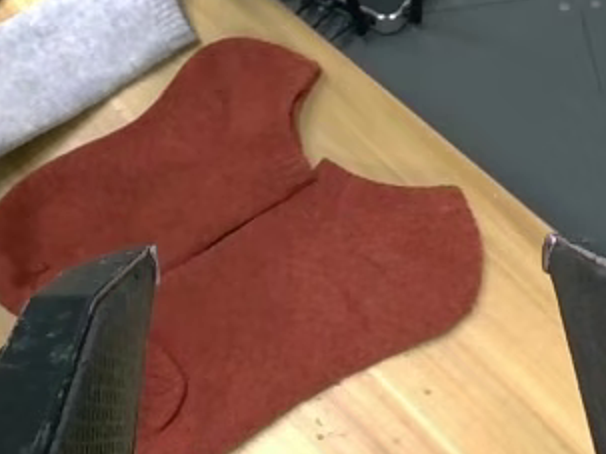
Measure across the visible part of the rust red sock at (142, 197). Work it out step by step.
Physical size ~ 19.0 cm
Endpoints: (1, 301), (317, 69)
Apparent size = sqrt((317 - 1)**2 + (301 - 69)**2) = 392 px
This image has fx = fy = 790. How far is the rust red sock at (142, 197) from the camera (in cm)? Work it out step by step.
Distance = focal length * physical size / apparent size = 790 * 19.0 / 392 = 38.3 cm
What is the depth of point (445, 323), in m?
0.339
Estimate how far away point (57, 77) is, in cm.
42.0
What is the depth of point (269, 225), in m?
0.375
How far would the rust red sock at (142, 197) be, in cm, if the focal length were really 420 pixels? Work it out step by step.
Distance = focal length * physical size / apparent size = 420 * 19.0 / 392 = 20.4 cm
